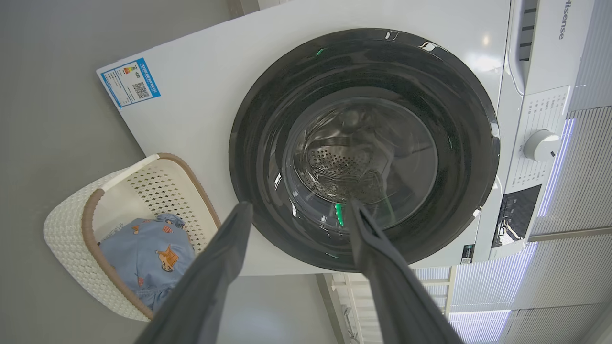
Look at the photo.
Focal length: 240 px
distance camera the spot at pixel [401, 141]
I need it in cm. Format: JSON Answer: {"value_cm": 44.3}
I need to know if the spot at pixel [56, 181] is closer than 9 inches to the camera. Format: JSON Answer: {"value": false}
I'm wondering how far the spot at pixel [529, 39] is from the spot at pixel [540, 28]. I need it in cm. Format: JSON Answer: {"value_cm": 1.9}
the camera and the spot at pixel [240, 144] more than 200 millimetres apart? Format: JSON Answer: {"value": true}
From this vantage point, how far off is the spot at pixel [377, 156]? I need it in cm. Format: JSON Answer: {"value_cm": 47.9}
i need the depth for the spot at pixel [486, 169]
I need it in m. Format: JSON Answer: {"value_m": 0.393}
